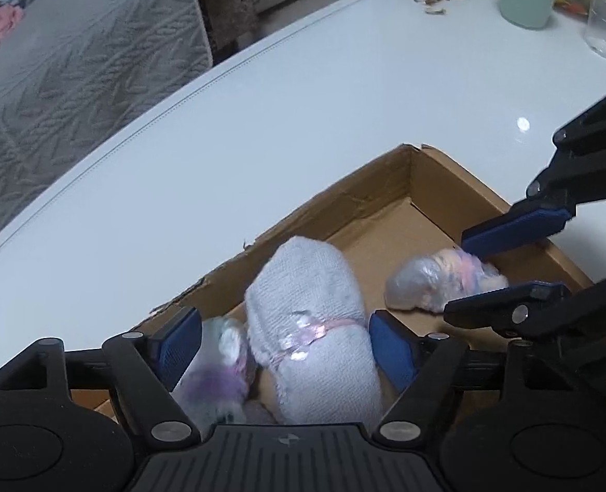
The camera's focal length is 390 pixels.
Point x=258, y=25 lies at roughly forty inches from the camera.
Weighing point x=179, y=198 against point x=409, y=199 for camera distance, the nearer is point x=409, y=199.
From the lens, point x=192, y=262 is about nine inches away.
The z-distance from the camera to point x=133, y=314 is nine inches.
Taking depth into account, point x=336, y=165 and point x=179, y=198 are four inches apart.
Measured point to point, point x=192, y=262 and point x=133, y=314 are two inches apart.
